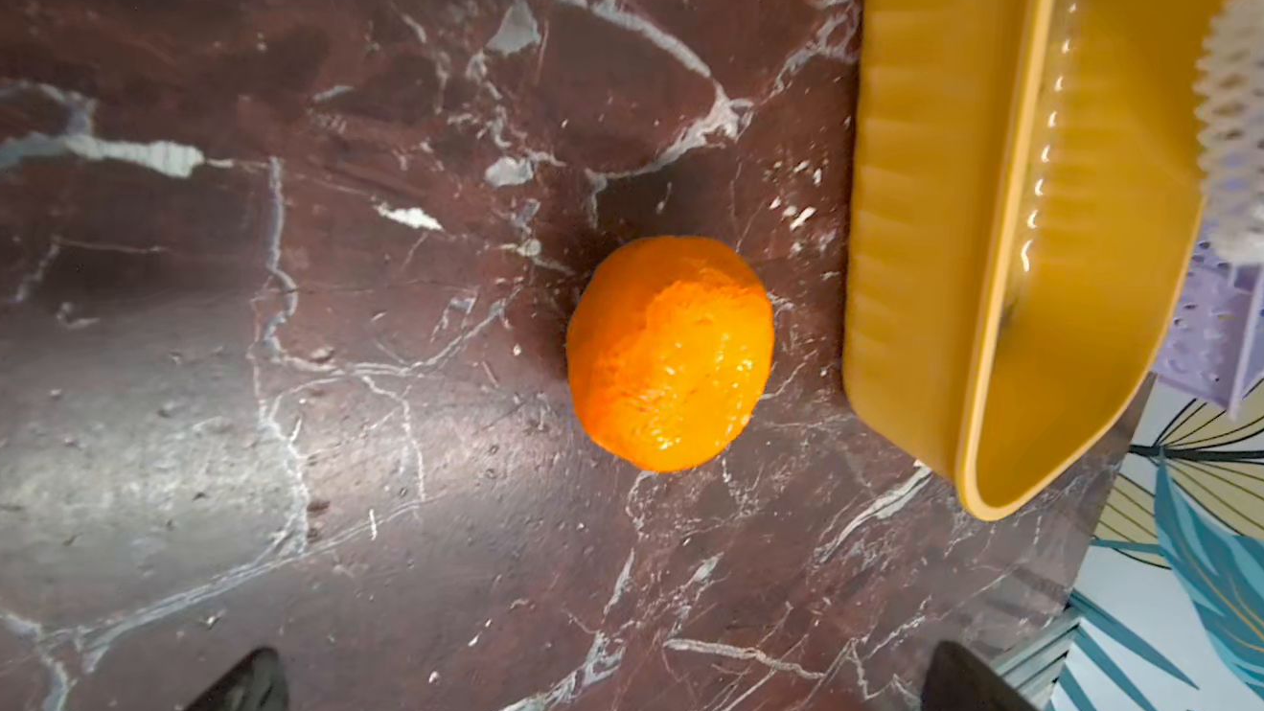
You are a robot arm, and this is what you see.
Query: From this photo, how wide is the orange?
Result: 5.5 cm.
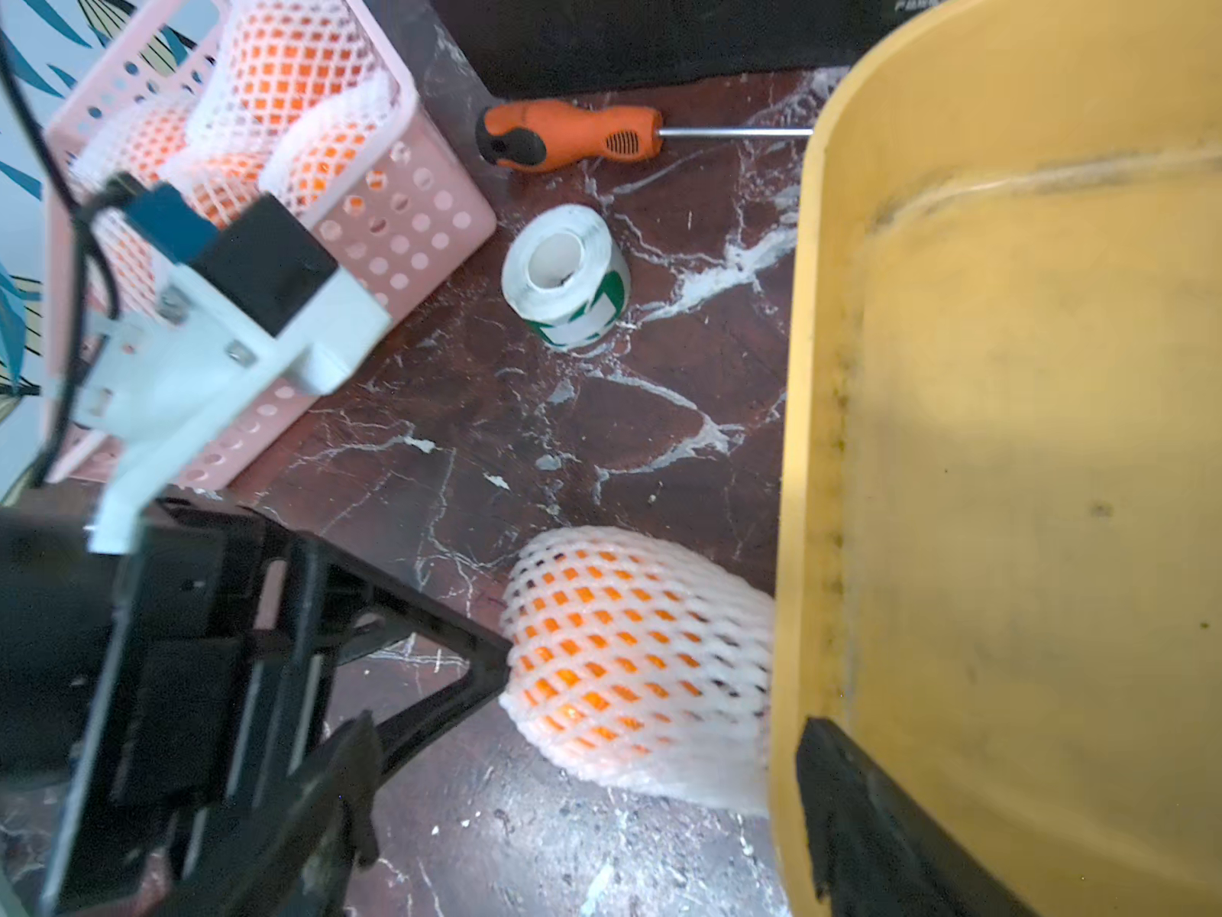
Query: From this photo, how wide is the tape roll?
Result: 4.9 cm.
